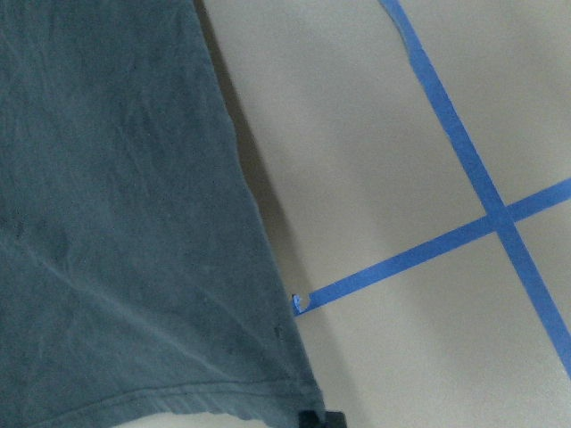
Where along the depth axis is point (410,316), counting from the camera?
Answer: Approx. 24.2 centimeters
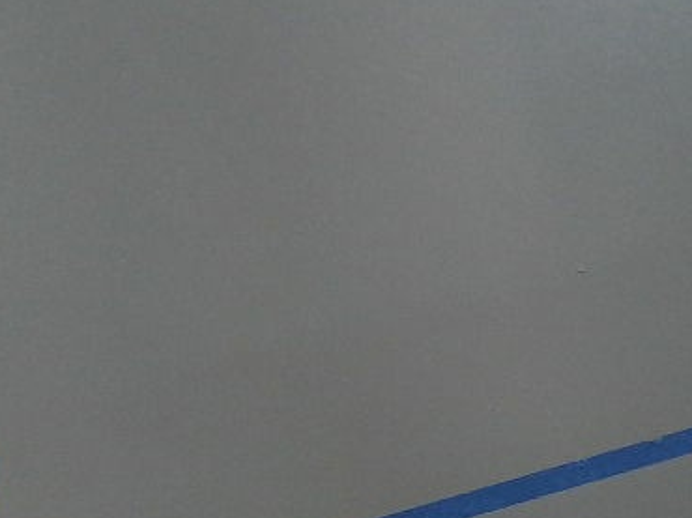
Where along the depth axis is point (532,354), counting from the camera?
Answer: Approx. 35.7 centimeters
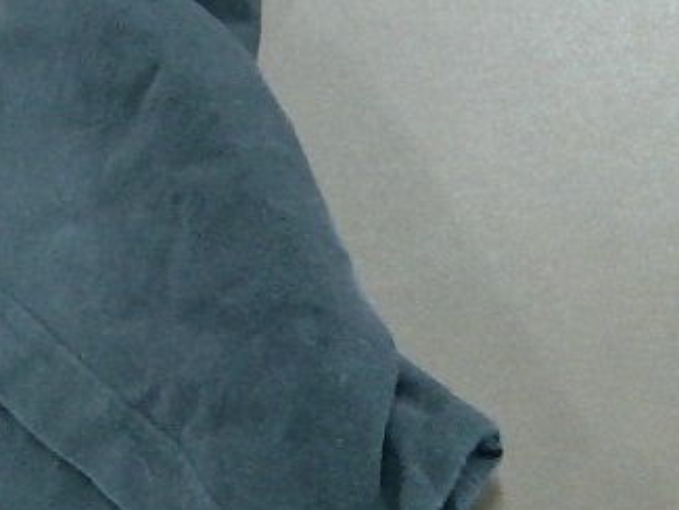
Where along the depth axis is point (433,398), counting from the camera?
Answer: Approx. 21.7 centimeters
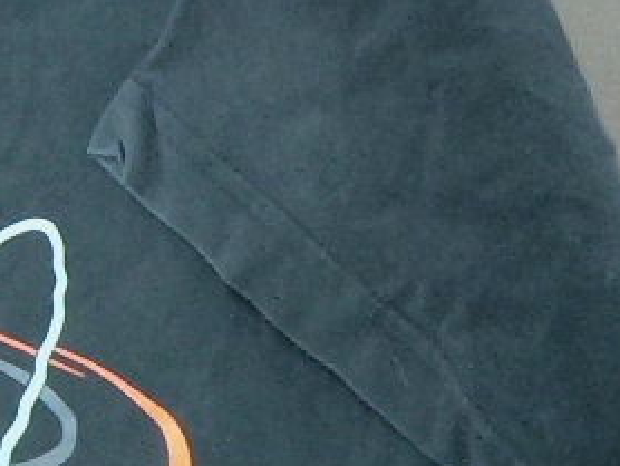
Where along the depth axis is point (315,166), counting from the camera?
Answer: Approx. 27.0 centimeters
